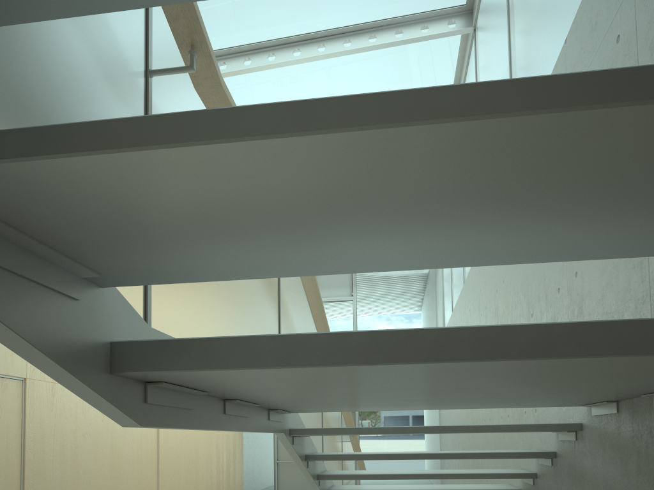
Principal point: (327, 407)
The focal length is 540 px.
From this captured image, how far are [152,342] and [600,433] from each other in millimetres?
2143

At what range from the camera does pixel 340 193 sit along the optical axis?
697 millimetres

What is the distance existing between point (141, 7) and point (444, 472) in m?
3.59

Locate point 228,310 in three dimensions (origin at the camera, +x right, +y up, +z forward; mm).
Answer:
(-363, 359, 2010)

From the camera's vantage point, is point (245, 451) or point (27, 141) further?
point (245, 451)

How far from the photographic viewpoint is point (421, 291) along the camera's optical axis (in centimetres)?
1287

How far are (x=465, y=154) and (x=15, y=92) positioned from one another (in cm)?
77

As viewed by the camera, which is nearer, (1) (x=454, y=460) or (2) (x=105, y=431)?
(2) (x=105, y=431)

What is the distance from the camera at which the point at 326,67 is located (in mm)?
6910

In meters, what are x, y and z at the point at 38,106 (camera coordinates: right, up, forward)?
(-0.51, 0.53, 0.96)

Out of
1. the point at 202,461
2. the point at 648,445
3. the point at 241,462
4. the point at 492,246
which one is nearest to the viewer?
the point at 492,246

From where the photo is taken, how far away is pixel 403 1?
5933mm

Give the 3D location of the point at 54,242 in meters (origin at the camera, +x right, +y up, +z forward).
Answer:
(-0.43, 0.26, 0.85)

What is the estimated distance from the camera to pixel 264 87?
721 cm

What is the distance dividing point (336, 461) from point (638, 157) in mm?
4711

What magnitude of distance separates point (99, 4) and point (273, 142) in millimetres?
243

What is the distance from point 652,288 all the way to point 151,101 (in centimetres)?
176

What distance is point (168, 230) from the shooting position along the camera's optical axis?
0.81 m

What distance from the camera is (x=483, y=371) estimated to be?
119cm

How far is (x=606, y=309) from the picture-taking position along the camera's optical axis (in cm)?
240

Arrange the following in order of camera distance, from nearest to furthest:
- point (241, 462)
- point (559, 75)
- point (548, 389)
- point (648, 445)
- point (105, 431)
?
point (559, 75) → point (548, 389) → point (648, 445) → point (105, 431) → point (241, 462)

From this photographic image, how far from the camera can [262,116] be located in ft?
1.87

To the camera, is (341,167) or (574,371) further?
(574,371)
